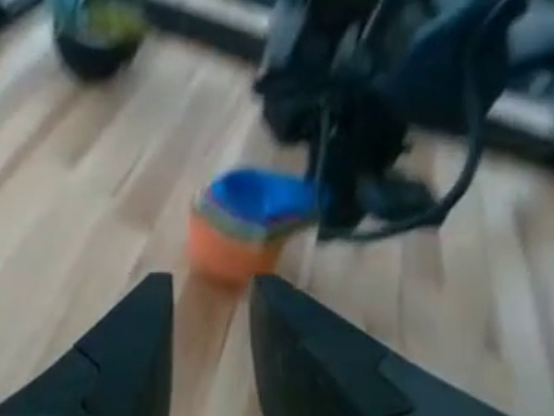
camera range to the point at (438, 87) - 0.36m
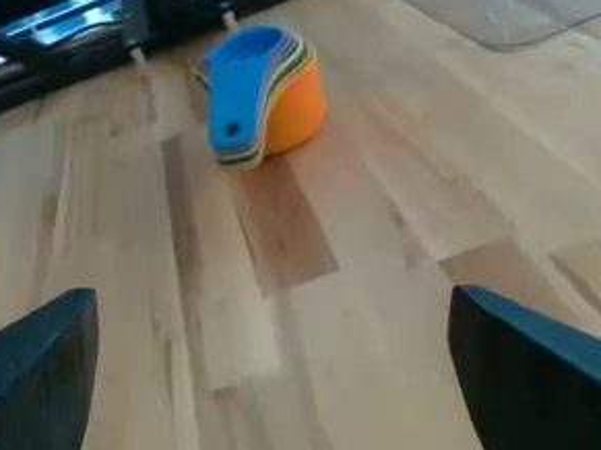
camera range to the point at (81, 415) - 0.09m
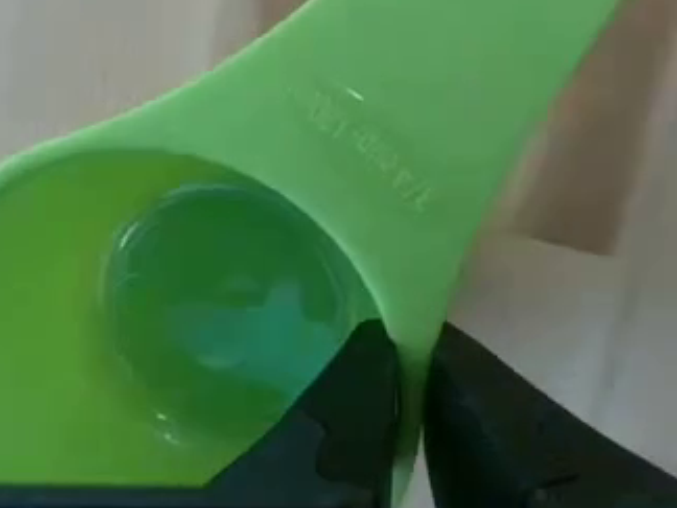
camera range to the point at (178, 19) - 0.13m
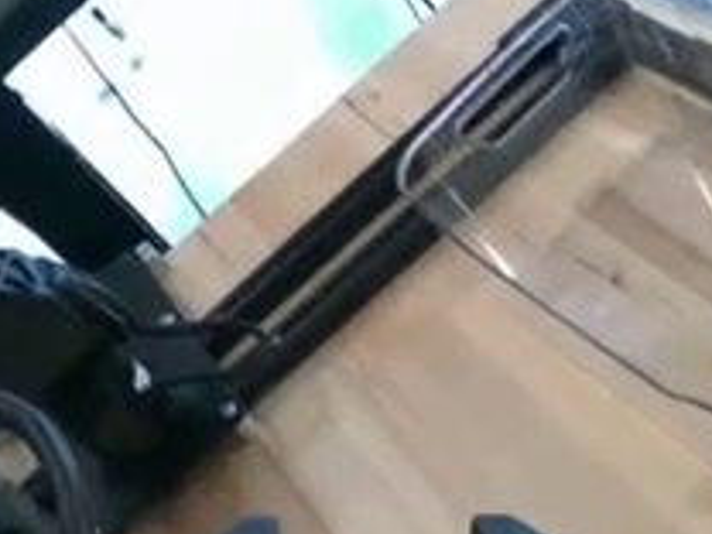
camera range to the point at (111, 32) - 2.98m
